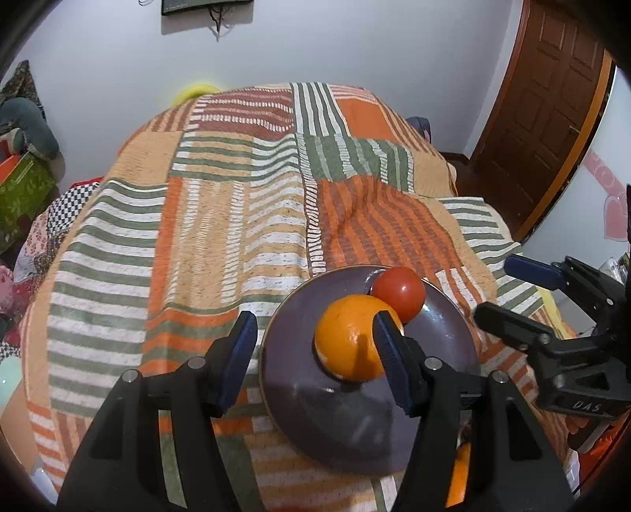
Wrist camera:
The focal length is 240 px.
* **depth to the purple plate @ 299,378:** 168 mm
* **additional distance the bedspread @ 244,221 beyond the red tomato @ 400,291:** 89 mm
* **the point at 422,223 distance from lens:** 298 mm
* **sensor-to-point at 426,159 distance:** 422 mm
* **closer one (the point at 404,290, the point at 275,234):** the point at 404,290
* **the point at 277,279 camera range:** 219 mm
